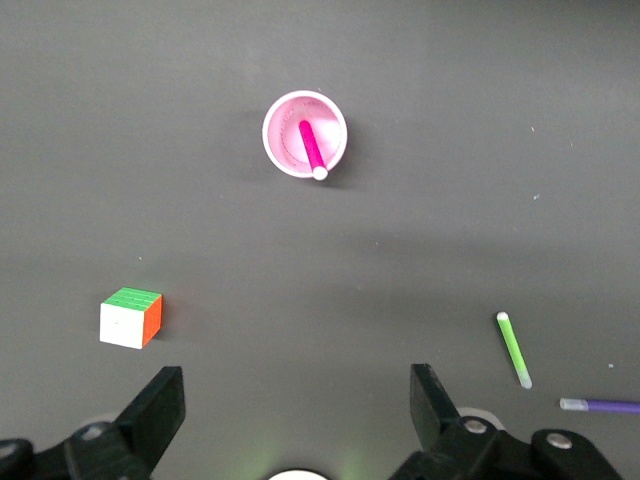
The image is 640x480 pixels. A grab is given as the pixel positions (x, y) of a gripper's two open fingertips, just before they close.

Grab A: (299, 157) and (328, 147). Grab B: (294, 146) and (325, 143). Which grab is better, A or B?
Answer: A

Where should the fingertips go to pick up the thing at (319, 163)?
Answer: [[297, 154], [326, 142]]

